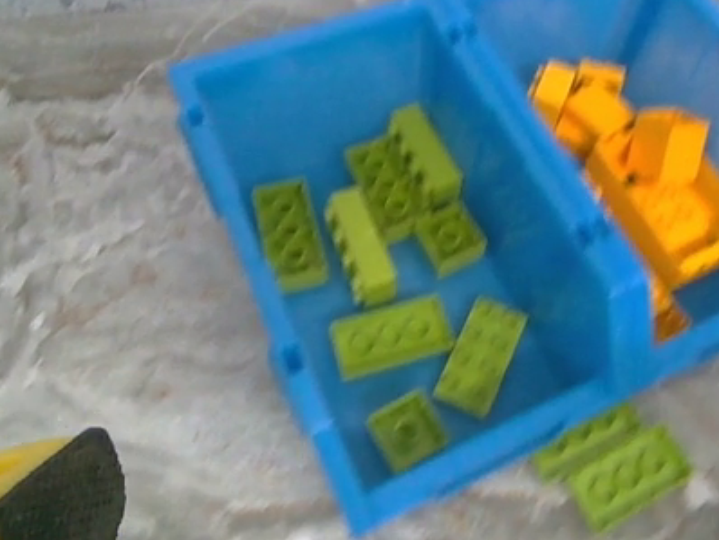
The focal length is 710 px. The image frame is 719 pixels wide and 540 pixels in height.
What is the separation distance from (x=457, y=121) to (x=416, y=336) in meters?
0.13

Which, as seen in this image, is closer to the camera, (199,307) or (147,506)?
(147,506)

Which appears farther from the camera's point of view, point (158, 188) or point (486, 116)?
point (158, 188)

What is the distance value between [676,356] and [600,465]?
0.07 metres

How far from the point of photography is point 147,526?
1.252ft

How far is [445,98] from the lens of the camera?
410mm

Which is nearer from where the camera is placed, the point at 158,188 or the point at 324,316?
the point at 324,316

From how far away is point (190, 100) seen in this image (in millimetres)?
357

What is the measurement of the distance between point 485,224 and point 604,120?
11.1cm

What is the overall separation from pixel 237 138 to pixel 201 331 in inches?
4.44

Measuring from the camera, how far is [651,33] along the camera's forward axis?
0.43 meters

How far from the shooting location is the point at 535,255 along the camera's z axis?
0.37m

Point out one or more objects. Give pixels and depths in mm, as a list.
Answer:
- bin (533, 212): 352 mm

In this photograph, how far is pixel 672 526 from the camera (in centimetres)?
36.8

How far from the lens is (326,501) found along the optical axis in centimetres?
38.3

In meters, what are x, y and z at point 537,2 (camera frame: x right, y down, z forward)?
(0.109, -0.164, 0.414)

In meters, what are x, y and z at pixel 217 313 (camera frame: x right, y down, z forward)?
(-0.081, 0.024, 0.430)

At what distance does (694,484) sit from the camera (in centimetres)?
37.6
